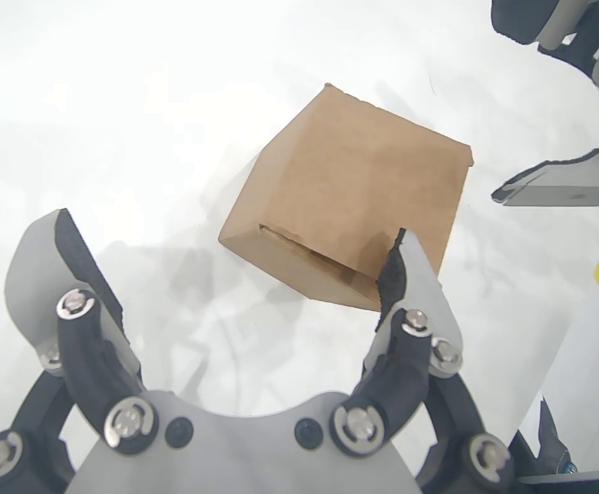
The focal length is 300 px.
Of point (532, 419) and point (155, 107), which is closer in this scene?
point (155, 107)

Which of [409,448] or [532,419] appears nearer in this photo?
[409,448]

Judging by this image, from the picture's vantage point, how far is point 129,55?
174 millimetres

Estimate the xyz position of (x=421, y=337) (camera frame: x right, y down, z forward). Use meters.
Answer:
(0.031, 0.023, 0.085)

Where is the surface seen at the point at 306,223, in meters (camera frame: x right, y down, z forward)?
(0.003, -0.010, 0.130)

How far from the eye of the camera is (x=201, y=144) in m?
0.194

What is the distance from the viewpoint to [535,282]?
1.141 ft

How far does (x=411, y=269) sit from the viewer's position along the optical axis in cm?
10.6

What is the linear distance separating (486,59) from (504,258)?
22.7 centimetres

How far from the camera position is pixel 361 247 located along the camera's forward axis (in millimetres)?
137

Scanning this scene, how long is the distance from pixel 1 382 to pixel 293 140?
19.8 centimetres

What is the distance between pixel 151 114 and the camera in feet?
0.588

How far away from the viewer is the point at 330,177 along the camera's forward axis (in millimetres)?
140

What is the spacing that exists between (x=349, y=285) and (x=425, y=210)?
0.051 meters

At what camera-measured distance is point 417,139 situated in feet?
0.501

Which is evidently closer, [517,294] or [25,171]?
[25,171]

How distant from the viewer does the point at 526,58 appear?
39.3 centimetres

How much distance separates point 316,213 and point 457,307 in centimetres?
21.4

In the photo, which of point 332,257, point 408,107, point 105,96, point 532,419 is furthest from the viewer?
point 532,419

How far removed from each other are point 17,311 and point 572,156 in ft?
1.847

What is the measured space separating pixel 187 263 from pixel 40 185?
0.320 ft

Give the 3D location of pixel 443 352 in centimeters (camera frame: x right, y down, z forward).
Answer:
(3.6, 2.7, 8.5)

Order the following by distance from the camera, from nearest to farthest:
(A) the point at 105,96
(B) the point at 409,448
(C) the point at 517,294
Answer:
(A) the point at 105,96
(B) the point at 409,448
(C) the point at 517,294
